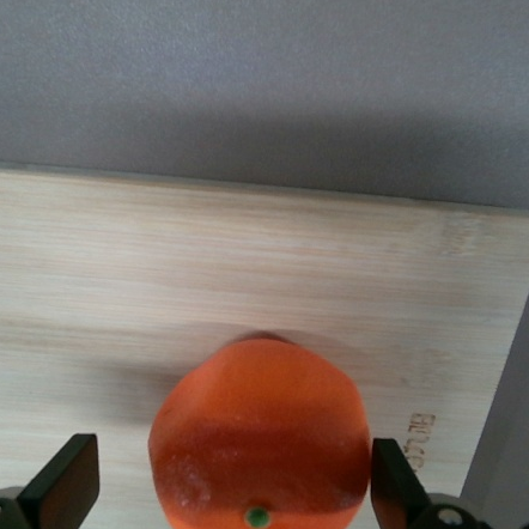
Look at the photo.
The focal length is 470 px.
the orange offset from gripper (L/R) (m): right: 0.01
the wooden board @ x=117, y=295 side relative to gripper (left/right): left
end effector approach distance the wooden board (m): 0.01
